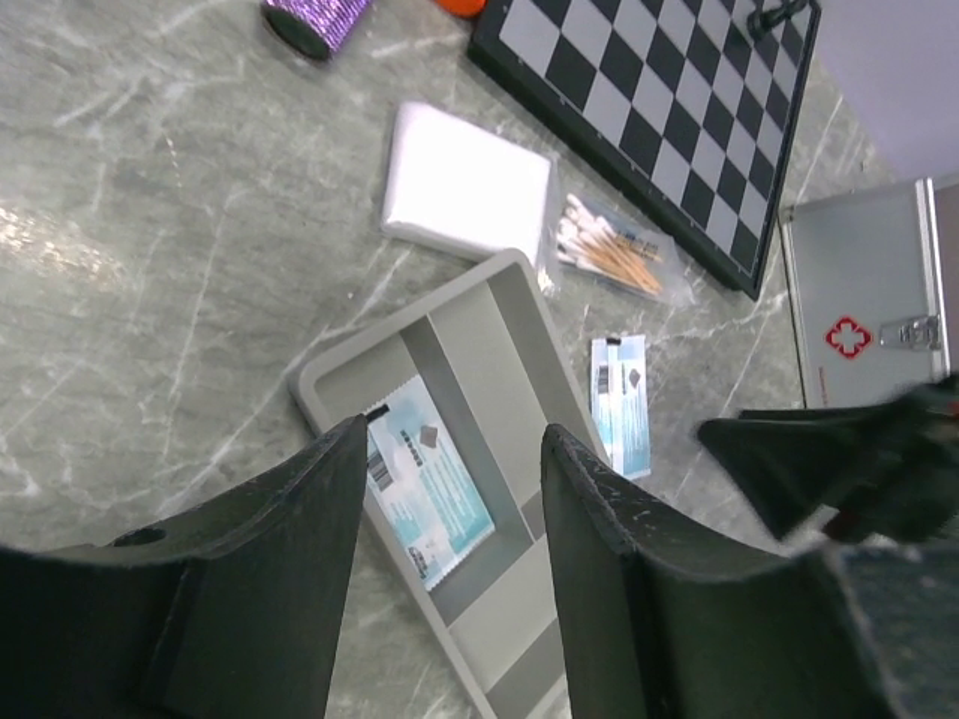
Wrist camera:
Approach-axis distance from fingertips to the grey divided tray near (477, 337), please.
Approximately 0.146 m
